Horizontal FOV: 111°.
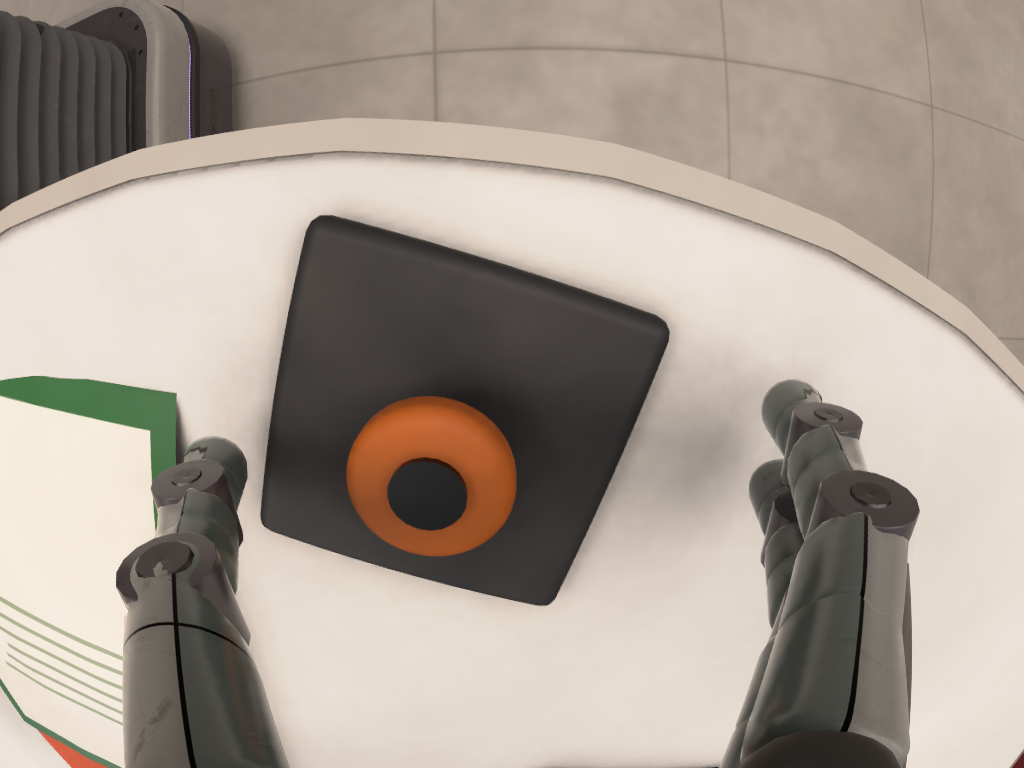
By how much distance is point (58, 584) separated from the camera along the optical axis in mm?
156

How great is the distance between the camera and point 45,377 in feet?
0.479

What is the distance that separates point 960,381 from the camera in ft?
0.486

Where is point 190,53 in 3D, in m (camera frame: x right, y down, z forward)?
(-0.492, -0.506, 0.593)

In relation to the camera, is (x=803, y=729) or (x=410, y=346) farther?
(x=410, y=346)

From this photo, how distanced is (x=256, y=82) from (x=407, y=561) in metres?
0.945

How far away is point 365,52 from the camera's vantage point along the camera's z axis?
2.460 ft

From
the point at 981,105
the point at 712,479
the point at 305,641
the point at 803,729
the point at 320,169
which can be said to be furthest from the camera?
the point at 981,105

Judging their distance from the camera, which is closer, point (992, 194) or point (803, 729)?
point (803, 729)

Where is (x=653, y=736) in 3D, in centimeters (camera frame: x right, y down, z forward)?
(6.6, 16.5, 20.3)

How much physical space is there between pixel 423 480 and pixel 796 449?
0.258ft

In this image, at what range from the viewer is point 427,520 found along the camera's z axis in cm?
11.6

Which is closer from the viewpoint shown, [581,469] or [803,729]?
[803,729]

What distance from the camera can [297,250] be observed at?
0.134 metres

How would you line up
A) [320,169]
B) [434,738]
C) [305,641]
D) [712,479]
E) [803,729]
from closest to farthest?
[803,729] → [320,169] → [712,479] → [305,641] → [434,738]

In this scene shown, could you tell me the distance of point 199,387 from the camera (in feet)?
0.483

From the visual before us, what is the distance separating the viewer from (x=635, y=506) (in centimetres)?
16.0

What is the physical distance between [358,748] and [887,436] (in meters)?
0.267

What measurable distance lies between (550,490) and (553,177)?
0.086 meters

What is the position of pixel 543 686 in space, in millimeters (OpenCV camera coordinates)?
(13, 122, 189)

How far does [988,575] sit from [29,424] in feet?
1.467

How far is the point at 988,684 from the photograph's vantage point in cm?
22.0

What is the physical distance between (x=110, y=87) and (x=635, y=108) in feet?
2.633
